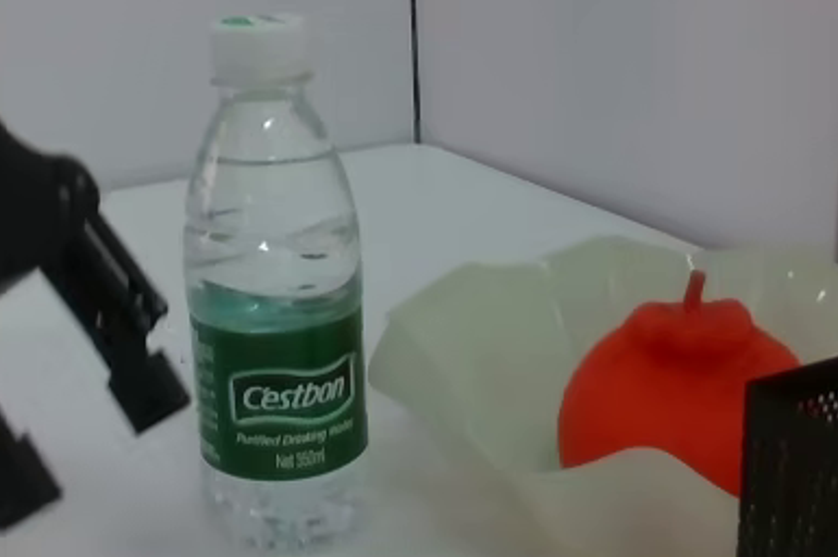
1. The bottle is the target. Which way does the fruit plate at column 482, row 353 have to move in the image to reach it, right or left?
left
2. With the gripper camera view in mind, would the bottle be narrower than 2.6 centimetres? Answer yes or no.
No.
